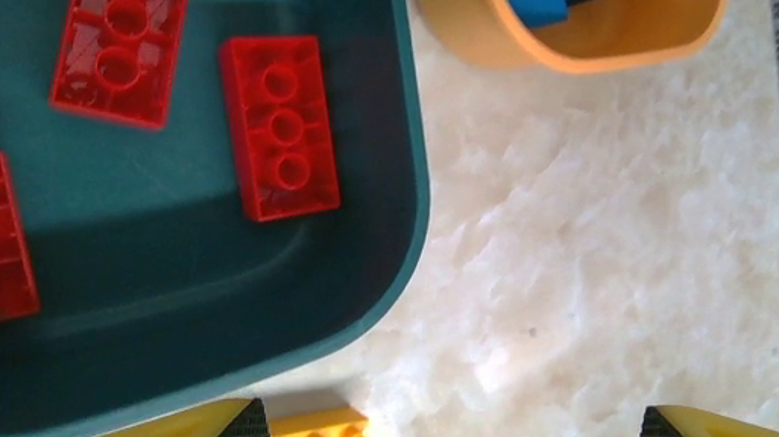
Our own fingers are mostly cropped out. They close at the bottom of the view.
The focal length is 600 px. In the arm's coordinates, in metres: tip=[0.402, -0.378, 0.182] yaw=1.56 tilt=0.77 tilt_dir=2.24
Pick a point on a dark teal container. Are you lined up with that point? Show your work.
Dark teal container: pixel (178, 301)
Spot straight below the gripper: (209, 311)
Gap right in the picture: about -0.007 m
Gap up in the picture: about 0.002 m
Picture right, in the arm's axes = (cos(yaw), sin(yaw)) = (cos(1.56), sin(1.56)) = (0.011, 1.000)
Picture up, in the arm's axes = (-sin(yaw), cos(yaw)) = (-1.000, 0.011)
Move = gap right * picture right + gap up * picture up = -0.007 * (0.011, 1.000) + 0.002 * (-1.000, 0.011) = (-0.002, -0.007) m
New position = tip + move = (0.402, -0.378) + (-0.002, -0.007) = (0.400, -0.385) m
Length of the move = sqrt((-0.002)^2 + (-0.007)^2) = 0.007 m
Lined up (within 0.02 m)? 0.007 < 0.02, so yes
